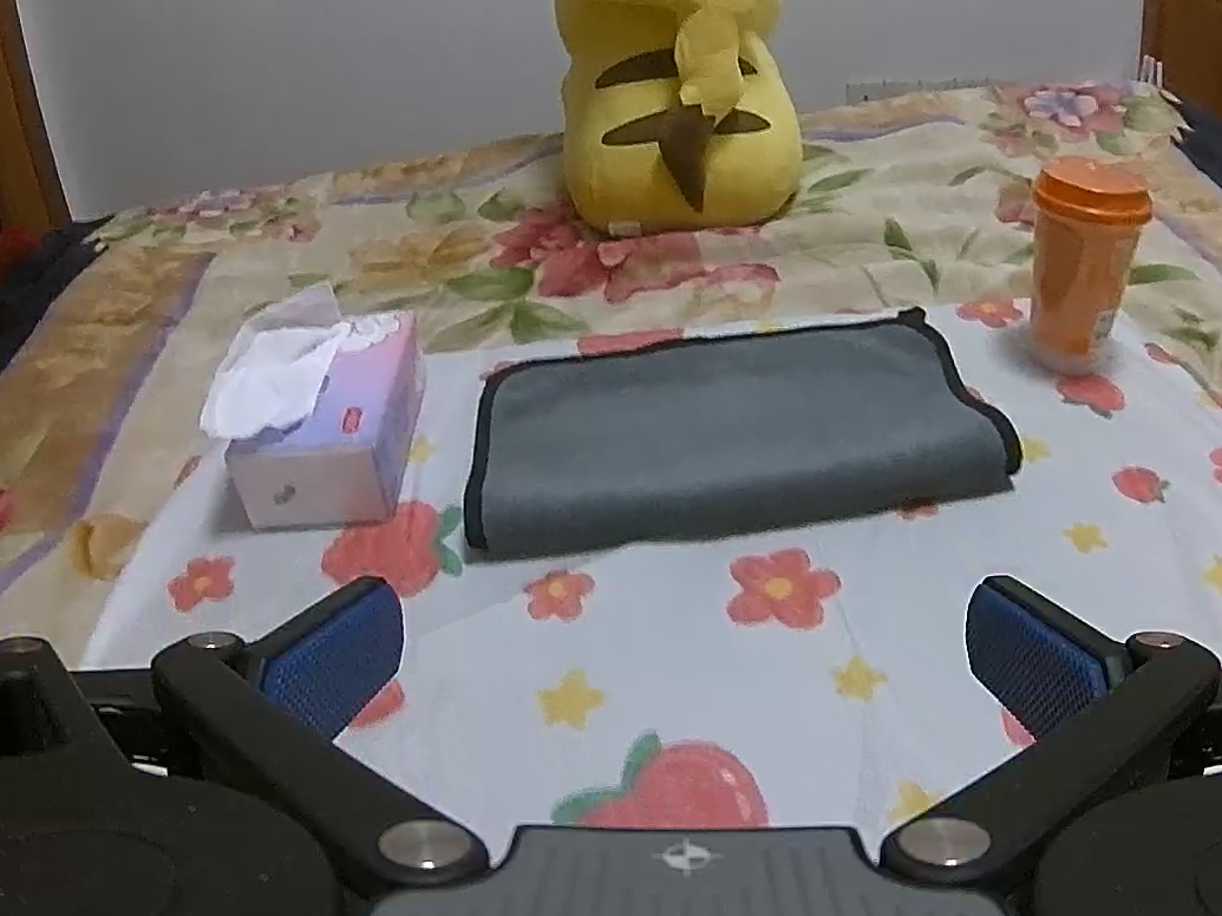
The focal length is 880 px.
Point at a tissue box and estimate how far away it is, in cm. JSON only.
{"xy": [338, 468], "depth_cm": 44.4}
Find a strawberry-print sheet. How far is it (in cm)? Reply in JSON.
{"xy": [790, 680], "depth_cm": 36.6}
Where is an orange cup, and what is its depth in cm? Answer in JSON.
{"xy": [1092, 205], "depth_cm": 49.7}
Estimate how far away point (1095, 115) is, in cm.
105.1
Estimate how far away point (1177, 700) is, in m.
0.079
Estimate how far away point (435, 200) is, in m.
0.951
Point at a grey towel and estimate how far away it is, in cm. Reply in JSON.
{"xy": [771, 430], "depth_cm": 50.2}
